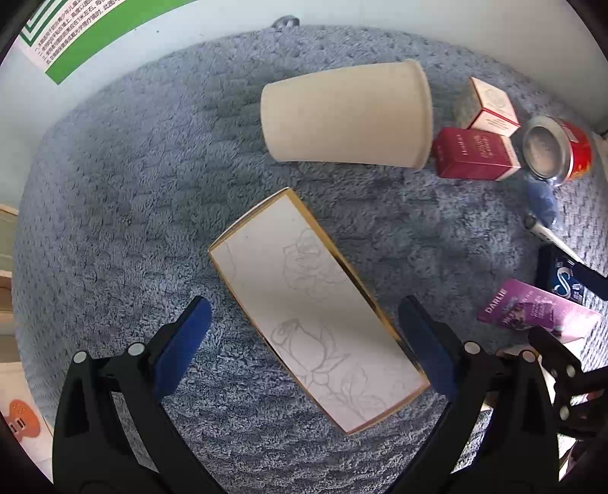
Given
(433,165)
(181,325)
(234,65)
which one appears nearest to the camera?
(181,325)

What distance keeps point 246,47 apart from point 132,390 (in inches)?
11.58

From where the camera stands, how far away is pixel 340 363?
8.5cm

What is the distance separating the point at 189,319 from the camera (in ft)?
0.29

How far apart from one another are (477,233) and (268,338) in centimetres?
15.4

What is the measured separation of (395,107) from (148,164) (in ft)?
0.65

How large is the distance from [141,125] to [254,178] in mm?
157

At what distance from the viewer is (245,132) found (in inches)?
6.43

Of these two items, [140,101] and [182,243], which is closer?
[182,243]

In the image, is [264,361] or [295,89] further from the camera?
[264,361]

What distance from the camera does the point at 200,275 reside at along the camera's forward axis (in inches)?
5.71

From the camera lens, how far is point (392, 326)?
0.283ft

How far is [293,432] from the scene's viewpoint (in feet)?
0.39

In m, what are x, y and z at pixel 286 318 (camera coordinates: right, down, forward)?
(-0.007, 0.032, 0.091)

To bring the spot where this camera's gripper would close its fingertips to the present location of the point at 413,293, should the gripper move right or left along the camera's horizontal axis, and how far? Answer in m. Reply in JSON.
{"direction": "right", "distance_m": 0.068}

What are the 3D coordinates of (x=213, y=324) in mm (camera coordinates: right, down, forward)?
(-60, 56, 138)

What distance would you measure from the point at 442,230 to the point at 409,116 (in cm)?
8.2

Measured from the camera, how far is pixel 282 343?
0.09 m

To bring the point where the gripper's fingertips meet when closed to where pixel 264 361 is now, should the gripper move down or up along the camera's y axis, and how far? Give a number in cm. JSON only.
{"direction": "down", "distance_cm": 4.3}

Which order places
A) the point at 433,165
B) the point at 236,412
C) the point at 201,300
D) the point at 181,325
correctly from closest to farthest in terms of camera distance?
the point at 181,325, the point at 201,300, the point at 236,412, the point at 433,165

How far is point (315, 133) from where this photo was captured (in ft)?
0.37

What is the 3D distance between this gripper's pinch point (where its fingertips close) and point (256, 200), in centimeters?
7.1

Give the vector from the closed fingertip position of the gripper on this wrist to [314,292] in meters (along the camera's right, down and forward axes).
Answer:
(0.004, -0.013, -0.039)

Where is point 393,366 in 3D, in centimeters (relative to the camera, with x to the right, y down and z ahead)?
(3.7, 5.4, 8.3)

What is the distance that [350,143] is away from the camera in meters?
0.11

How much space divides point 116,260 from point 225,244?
0.14 meters

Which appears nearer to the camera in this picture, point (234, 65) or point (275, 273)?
point (275, 273)
